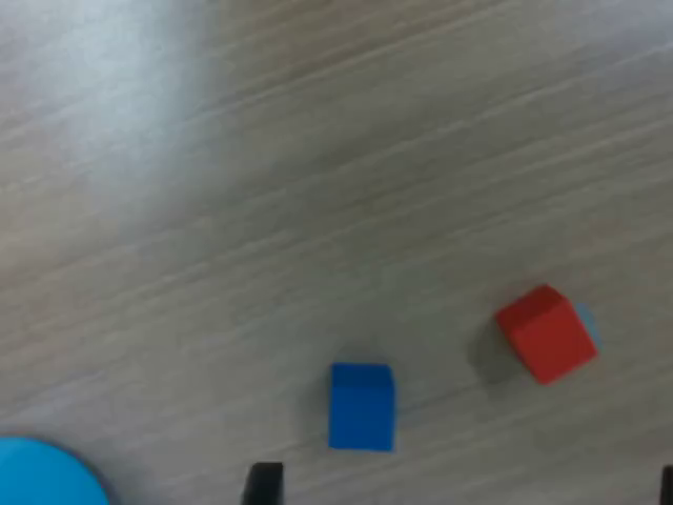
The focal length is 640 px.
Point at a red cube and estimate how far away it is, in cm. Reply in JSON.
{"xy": [546, 332], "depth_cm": 24.4}
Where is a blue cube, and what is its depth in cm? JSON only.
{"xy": [360, 406], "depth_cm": 24.6}
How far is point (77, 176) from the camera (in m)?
0.26
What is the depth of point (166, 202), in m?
0.26
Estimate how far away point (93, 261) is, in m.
0.26
